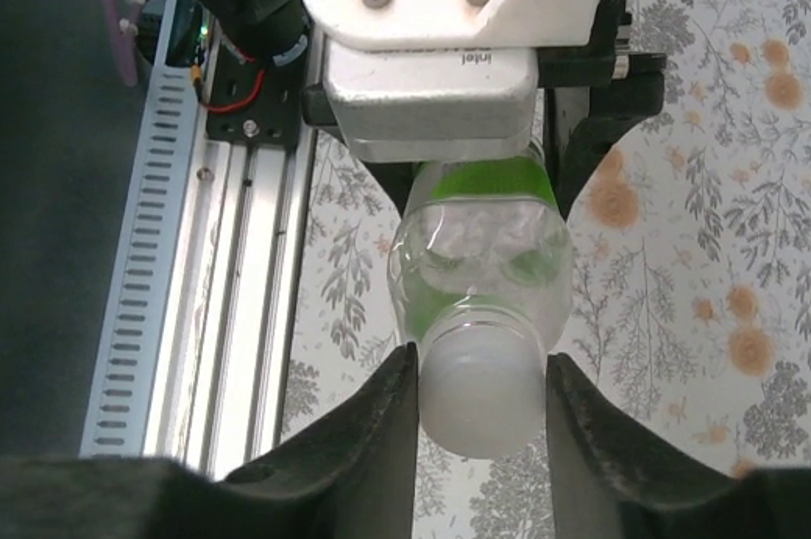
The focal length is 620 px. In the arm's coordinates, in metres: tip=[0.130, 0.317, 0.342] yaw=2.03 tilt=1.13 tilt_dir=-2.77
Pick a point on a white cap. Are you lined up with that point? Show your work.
White cap: pixel (481, 366)
Spot straight below the gripper: (485, 364)
Error right in the picture: about -0.001 m
Error up in the picture: about 0.000 m
Picture right, in the arm's axes = (cos(yaw), sin(yaw)) = (cos(2.03), sin(2.03)) = (-0.443, 0.896)
Picture up, in the arm's axes = (-sin(yaw), cos(yaw)) = (-0.896, -0.443)
Move = error right * picture right + error up * picture up = -0.001 * (-0.443, 0.896) + 0.000 * (-0.896, -0.443) = (0.000, -0.001) m
New position = tip + move = (0.130, 0.317) + (0.000, -0.001) = (0.130, 0.316) m
Distance to move = sqrt(0.000^2 + (-0.001)^2) = 0.001 m
Lined up (within 0.02 m)? 0.001 < 0.02, so yes
